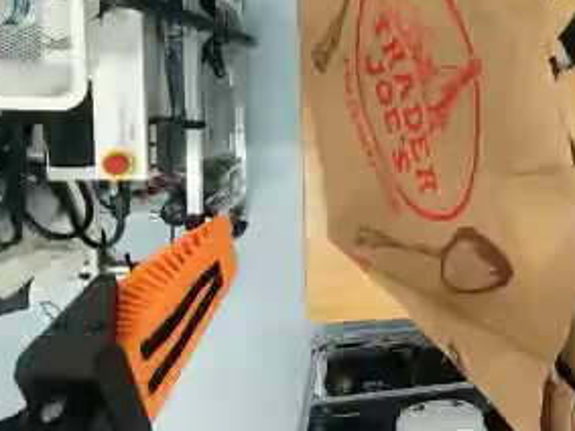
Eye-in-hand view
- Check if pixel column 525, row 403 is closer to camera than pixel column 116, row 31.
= Yes
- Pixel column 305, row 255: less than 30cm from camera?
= No
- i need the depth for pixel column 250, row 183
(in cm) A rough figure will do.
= 128
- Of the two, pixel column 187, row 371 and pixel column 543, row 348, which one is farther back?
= pixel column 187, row 371
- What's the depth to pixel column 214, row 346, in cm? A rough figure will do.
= 141
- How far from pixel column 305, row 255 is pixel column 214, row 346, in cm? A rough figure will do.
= 91
